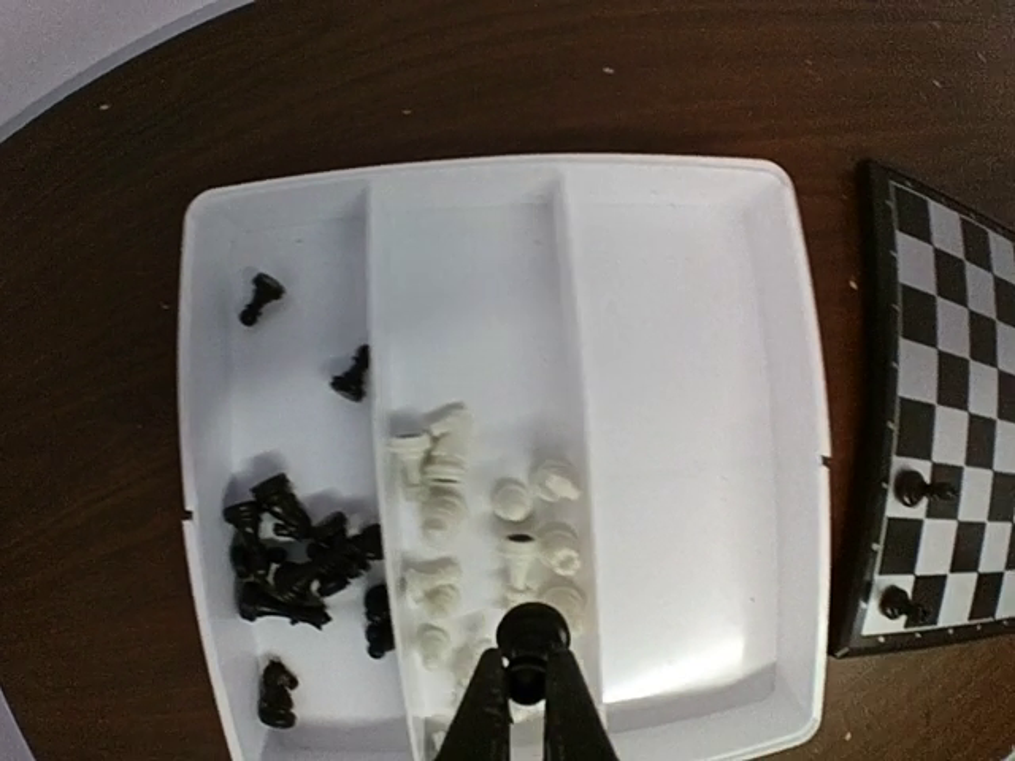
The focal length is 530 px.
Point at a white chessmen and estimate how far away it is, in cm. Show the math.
Pixel: (513, 498)
Opposite edges: (512, 479), (512, 520)
Size in pixels = 520 − 479 = 41 px
Actual size ≈ 1.8 cm
Distance from the camera = focal length × actual size / size in pixels = 530 × 1.8 / 41 = 23.3 cm
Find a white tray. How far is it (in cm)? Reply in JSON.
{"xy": [614, 305], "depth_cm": 23.9}
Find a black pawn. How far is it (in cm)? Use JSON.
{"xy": [914, 490], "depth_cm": 22.5}
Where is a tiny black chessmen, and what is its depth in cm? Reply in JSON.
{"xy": [270, 289], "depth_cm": 21.7}
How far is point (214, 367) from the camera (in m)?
0.209
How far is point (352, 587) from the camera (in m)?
0.220
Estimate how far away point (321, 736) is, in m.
0.209
